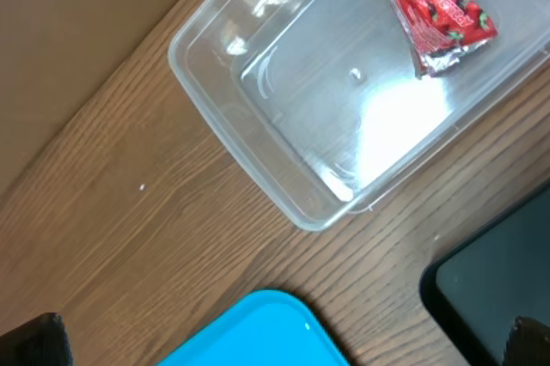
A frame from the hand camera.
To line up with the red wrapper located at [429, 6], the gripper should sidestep right.
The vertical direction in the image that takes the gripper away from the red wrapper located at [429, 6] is down.
